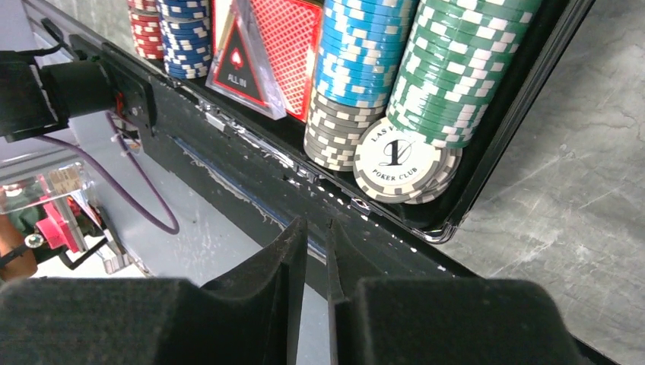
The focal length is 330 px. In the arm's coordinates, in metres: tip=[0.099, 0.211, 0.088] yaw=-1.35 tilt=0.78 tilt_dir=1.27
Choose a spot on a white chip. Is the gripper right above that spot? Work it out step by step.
White chip: pixel (396, 160)
Where the gripper would land: (363, 190)
Gap right in the image: about 0.017 m
Gap up in the image: about 0.023 m
Image right, in the arm's axes = (cos(yaw), sin(yaw)) = (cos(-1.35), sin(-1.35)) = (0.219, -0.976)
Image up, in the arm's axes = (-sin(yaw), cos(yaw)) = (0.976, 0.219)
Move = gap right * image right + gap up * image up = 0.017 * (0.219, -0.976) + 0.023 * (0.976, 0.219) = (0.026, -0.012) m
New position = tip + move = (0.099, 0.211) + (0.026, -0.012) = (0.125, 0.199) m
Distance to move = sqrt(0.026^2 + (-0.012)^2) = 0.029 m
Lined up (within 0.02 m)? 0.029 >= 0.02, so no
